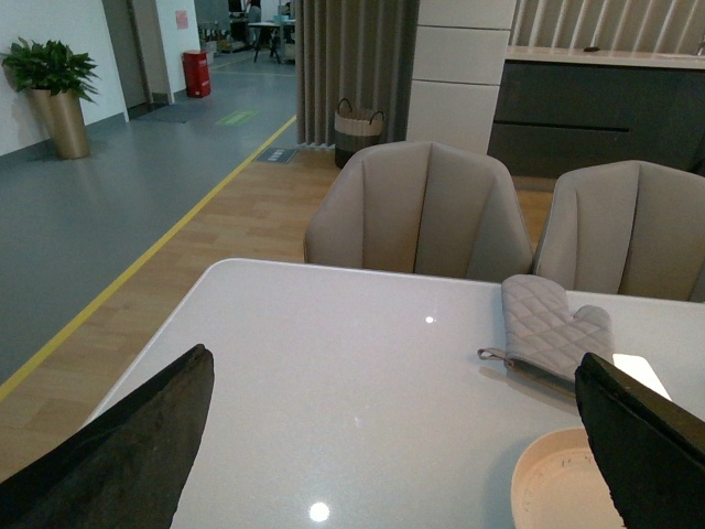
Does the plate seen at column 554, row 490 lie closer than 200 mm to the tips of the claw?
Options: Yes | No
No
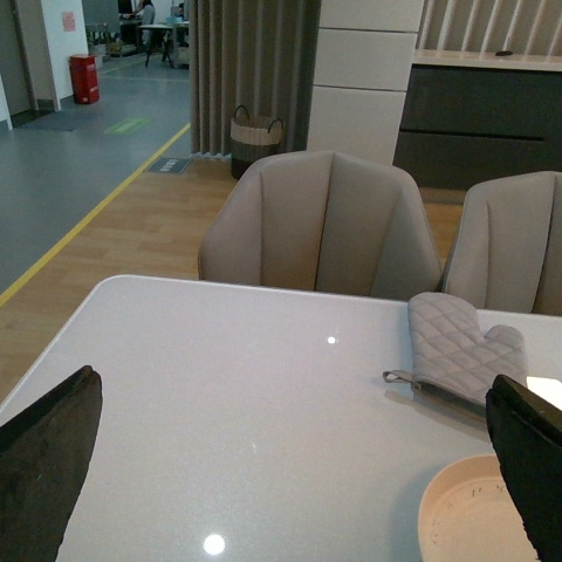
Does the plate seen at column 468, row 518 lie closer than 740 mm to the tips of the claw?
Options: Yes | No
Yes
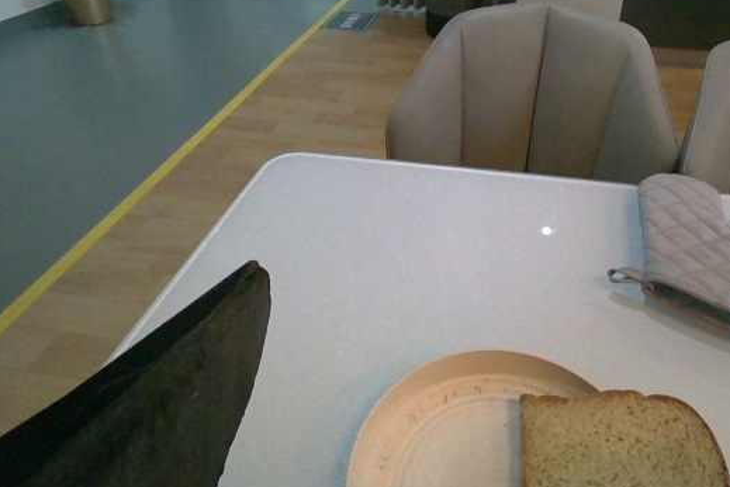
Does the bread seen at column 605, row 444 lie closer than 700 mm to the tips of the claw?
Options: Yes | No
Yes
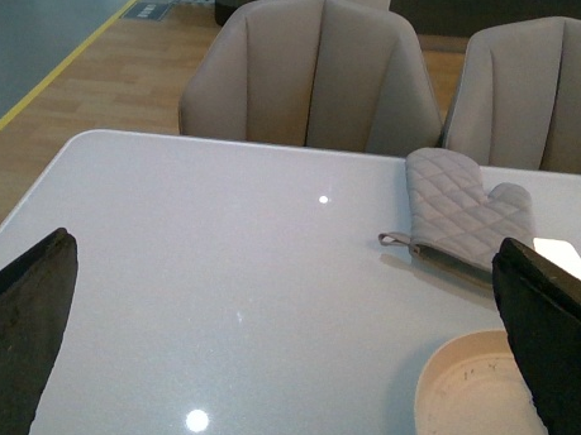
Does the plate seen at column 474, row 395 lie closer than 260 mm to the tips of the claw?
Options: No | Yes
No
